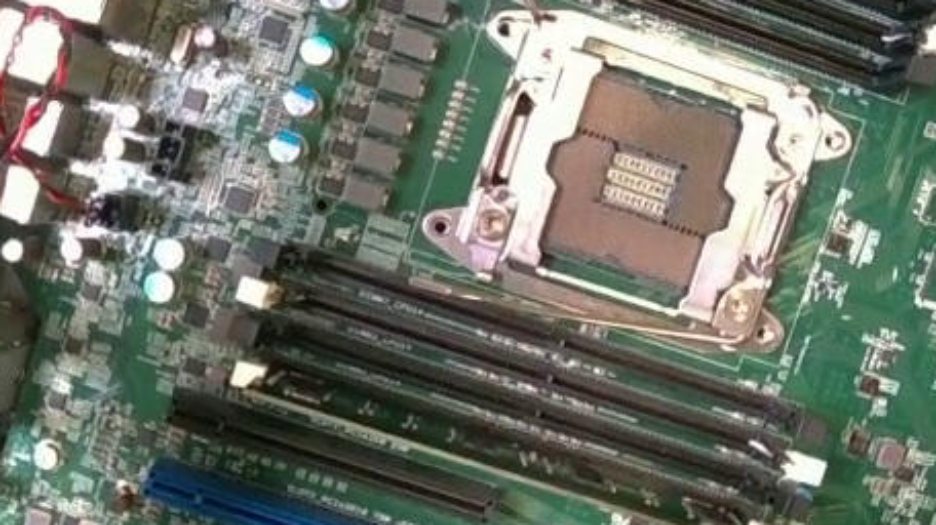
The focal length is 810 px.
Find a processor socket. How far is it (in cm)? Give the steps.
Position in the image: (647, 163)
Edge pixels: (493, 132), (787, 235)
Apparent span = sqrt((787 - 493)**2 + (235 - 132)**2) = 312 px
True span ~ 8.4 cm
Distance from the camera = focal length * true span / apparent span = 810 * 8.4 / 312 = 21.8 cm
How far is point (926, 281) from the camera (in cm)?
22.2
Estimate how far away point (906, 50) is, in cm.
20.7
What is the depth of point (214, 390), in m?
0.22
